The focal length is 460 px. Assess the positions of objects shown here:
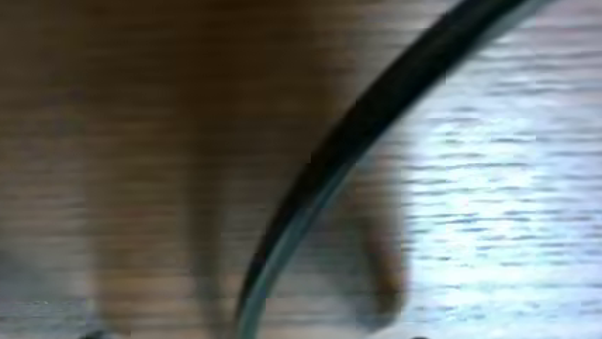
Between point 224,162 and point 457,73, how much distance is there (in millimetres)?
37

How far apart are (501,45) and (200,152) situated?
45 millimetres

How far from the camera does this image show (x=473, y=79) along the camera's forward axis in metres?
0.07

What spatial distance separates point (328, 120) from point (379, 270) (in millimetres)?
37

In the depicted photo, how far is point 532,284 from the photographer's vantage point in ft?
0.33

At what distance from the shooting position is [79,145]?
67 mm

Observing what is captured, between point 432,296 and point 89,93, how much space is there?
7.7 cm

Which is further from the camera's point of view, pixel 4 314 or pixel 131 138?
pixel 4 314

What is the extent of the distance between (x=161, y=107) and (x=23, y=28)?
20 millimetres

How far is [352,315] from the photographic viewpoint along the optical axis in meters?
0.10

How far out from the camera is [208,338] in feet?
0.33

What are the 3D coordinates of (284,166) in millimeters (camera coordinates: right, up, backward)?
(-3, 0, -74)

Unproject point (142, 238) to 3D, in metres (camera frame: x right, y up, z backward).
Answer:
(-0.029, -0.012, -0.080)

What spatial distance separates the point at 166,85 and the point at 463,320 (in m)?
0.08

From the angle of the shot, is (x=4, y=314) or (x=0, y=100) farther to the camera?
(x=4, y=314)

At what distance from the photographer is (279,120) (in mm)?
69

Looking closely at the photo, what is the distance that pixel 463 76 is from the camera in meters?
0.07

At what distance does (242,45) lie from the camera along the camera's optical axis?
0.06 metres

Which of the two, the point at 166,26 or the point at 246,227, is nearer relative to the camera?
the point at 166,26

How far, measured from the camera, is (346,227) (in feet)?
0.27

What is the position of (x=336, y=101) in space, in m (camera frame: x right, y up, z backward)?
(0.005, 0.010, -0.068)
